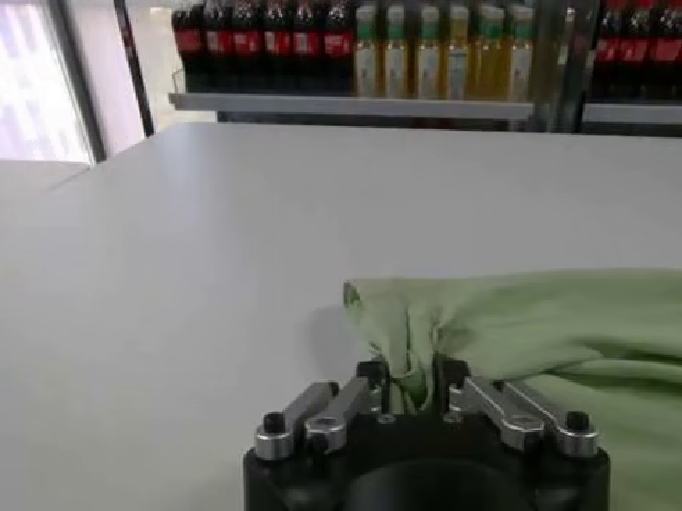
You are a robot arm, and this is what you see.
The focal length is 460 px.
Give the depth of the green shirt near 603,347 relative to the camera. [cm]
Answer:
roughly 23.7 centimetres
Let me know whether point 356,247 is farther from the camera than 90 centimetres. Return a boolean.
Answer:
false
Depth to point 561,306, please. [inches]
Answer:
roughly 10.6 inches
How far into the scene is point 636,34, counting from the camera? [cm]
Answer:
roughly 97.1 centimetres
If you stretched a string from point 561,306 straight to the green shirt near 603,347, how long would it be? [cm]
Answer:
roughly 3.9 centimetres
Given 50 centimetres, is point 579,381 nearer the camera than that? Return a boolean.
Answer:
true
